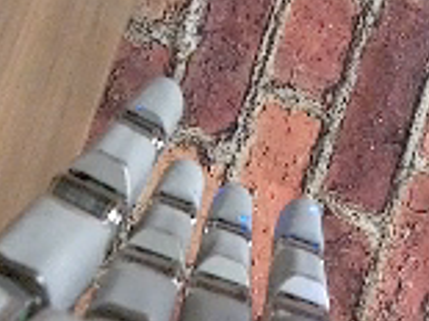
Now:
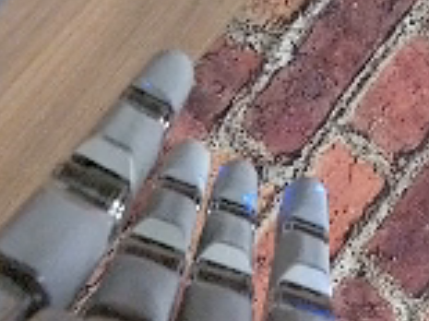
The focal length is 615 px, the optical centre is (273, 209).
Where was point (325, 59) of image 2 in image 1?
[230, 29]
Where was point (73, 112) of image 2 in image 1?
[18, 169]
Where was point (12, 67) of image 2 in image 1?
out of view
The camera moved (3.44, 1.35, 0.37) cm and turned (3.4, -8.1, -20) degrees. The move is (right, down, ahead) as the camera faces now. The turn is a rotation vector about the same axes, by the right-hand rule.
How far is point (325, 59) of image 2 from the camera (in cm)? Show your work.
Match in image 1: (230, 29)
Lens distortion: small, but non-square pixels can throw off triangulation
Depth ≈ 50.5 cm
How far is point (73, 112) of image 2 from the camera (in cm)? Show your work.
Match in image 1: (18, 169)
Lens distortion: small, but non-square pixels can throw off triangulation
Depth ≈ 35.6 cm
